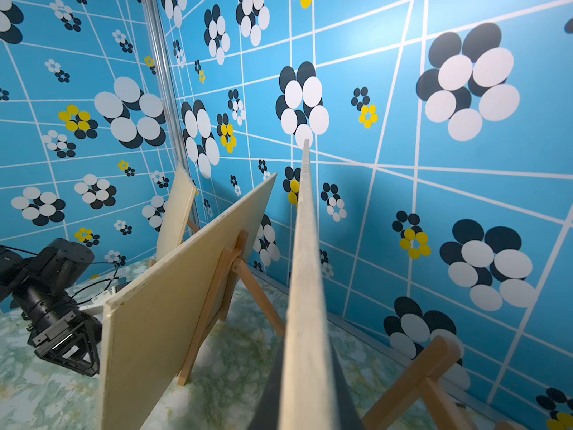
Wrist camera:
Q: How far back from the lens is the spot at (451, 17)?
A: 30.5cm.
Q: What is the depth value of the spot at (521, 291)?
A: 32.8cm.
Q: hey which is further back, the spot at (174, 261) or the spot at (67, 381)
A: The spot at (67, 381).
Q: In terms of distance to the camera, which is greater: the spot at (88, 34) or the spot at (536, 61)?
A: The spot at (88, 34).
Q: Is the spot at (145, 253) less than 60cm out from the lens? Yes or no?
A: No.
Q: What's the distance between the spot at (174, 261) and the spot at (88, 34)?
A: 89.9cm.
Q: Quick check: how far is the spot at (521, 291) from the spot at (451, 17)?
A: 36.2cm.
